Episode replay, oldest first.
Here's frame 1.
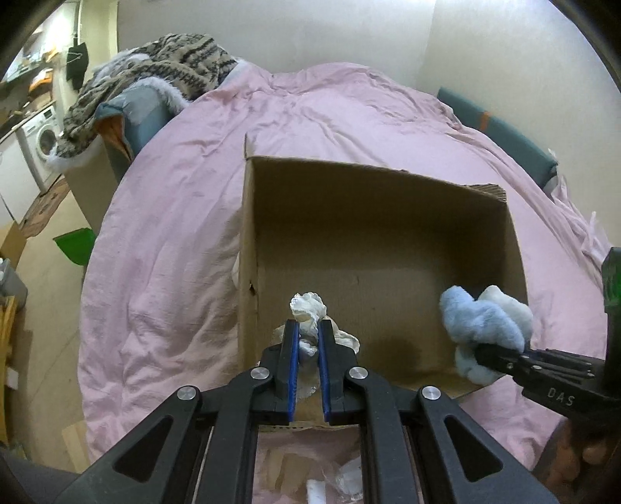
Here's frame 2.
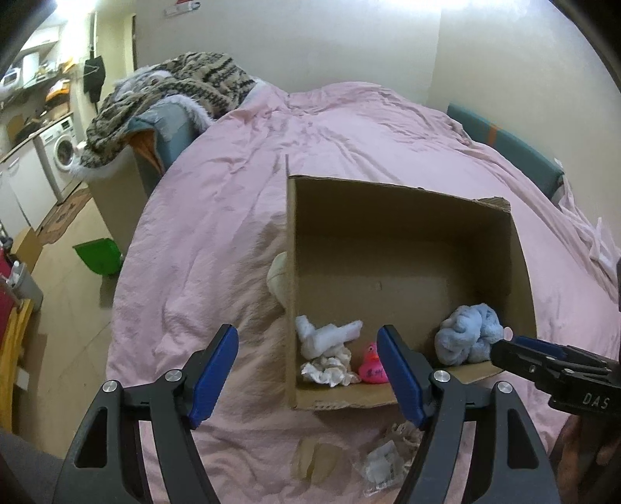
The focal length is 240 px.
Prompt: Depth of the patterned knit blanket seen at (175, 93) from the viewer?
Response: Roughly 402 mm.

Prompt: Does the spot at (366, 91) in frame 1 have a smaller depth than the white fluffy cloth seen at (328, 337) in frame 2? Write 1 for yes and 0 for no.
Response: 0

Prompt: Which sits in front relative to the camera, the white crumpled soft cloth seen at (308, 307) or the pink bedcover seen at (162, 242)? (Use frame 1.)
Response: The white crumpled soft cloth.

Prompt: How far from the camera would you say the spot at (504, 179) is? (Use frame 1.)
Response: Roughly 636 mm.

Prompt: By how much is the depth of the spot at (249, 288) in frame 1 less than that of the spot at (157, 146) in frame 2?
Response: 190 mm.

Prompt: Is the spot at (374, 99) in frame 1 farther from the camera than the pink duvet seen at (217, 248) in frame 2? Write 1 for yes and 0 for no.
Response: 1

